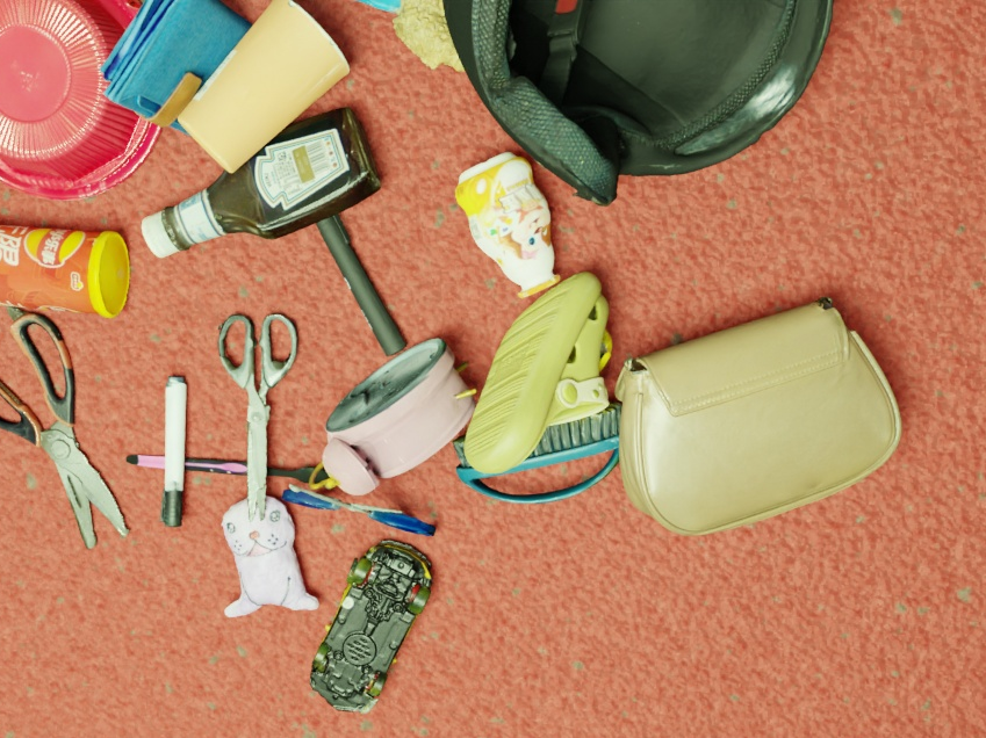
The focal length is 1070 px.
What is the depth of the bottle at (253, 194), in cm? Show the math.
Edge pixels: (144, 241), (370, 147)
True size ≈ 19.7 cm
Size in the image = √((370 − 144)² + (241 − 147)²) = 245 px
Distance from the camera = focal length × true size / size in the image = 1070 × 19.7 / 245 = 86.0 cm
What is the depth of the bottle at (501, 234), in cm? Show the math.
Edge pixels: (480, 162), (540, 292)
True size ≈ 11.2 cm
Size in the image = √((540 − 480)² + (292 − 162)²) = 143 px
Distance from the camera = focal length × true size / size in the image = 1070 × 11.2 / 143 = 83.8 cm
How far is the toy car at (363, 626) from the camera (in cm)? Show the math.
Edge pixels: (409, 544), (329, 704)
True size ≈ 15.4 cm
Size in the image = √((409 − 329)² + (704 − 544)²) = 179 px
Distance from the camera = focal length × true size / size in the image = 1070 × 15.4 / 179 = 92.1 cm
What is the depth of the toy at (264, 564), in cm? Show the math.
Edge pixels: (270, 496), (270, 604)
True size ≈ 9.3 cm
Size in the image = 604 − 496 = 108 px
Distance from the camera = focal length × true size / size in the image = 1070 × 9.3 / 108 = 92.1 cm
